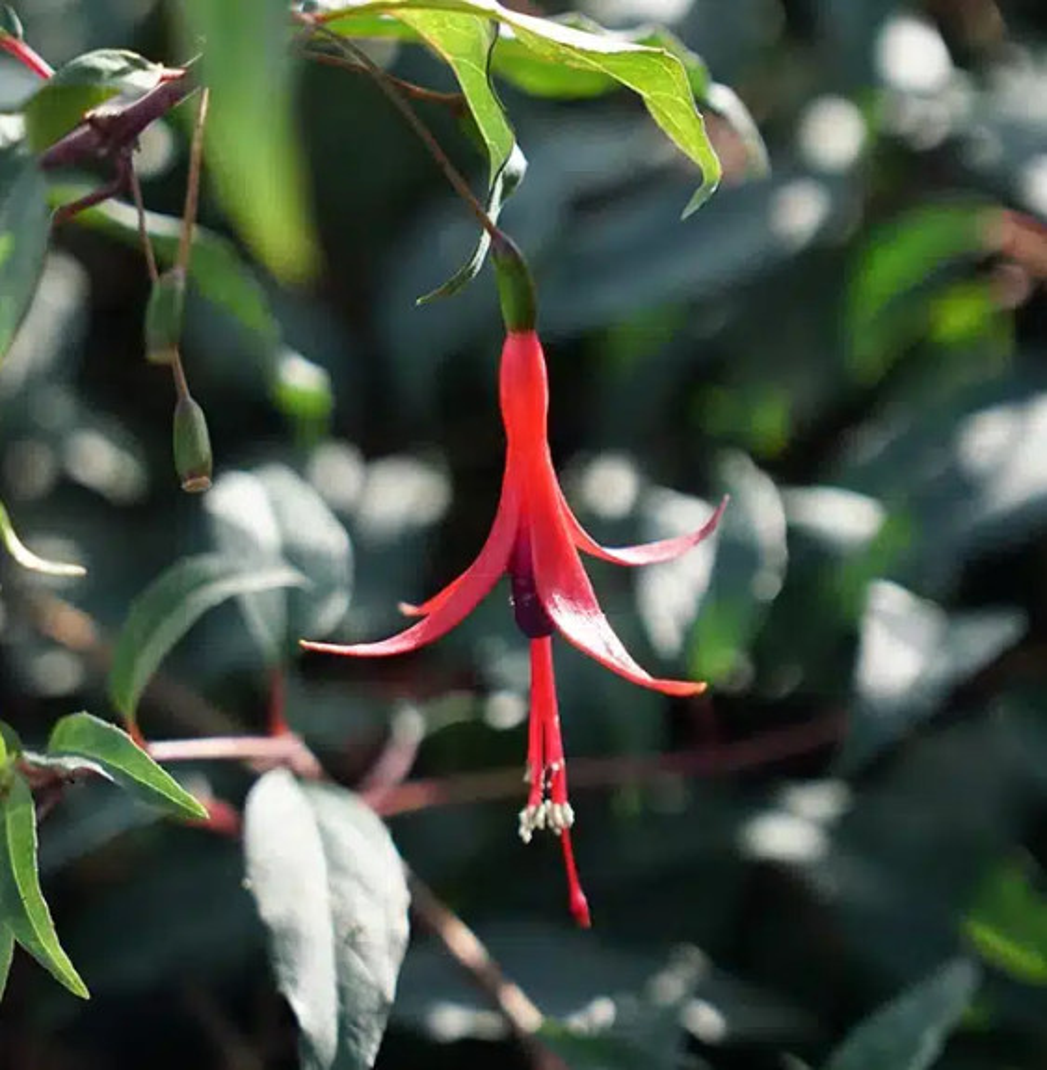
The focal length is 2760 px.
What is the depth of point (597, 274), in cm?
39.2
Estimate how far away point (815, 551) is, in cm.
36.6
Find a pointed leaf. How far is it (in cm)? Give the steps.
Location: (484, 108)
Endpoints: (458, 12), (473, 276)
Size in the image = sqrt((473 - 458)**2 + (276 - 12)**2) = 264 px
Real size ~ 2.2 cm
Depth = focal length * real size / size in the image = 2760 * 2.2 / 264 = 23.0 cm
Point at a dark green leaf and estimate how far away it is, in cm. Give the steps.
Location: (179, 615)
Endpoints: (110, 672), (285, 566)
Size in the image = sqrt((285 - 110)**2 + (672 - 566)**2) = 205 px
Real size ~ 2.1 cm
Depth = focal length * real size / size in the image = 2760 * 2.1 / 205 = 28.3 cm
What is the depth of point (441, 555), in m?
0.417
